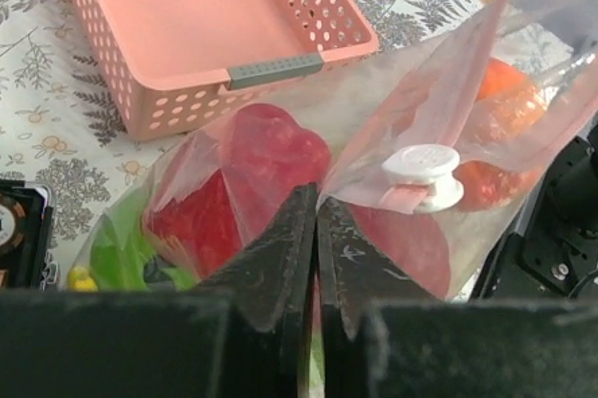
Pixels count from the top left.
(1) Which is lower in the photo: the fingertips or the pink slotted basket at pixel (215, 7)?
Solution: In the photo, the fingertips appear lower than the pink slotted basket at pixel (215, 7).
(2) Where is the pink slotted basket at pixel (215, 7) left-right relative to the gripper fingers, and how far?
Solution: Should be 103 millimeters left.
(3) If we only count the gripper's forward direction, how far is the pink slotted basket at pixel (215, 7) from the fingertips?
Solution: Approximately 364 millimeters.
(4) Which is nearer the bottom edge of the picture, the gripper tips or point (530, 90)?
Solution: The gripper tips are nearer the bottom of the picture than point (530, 90).
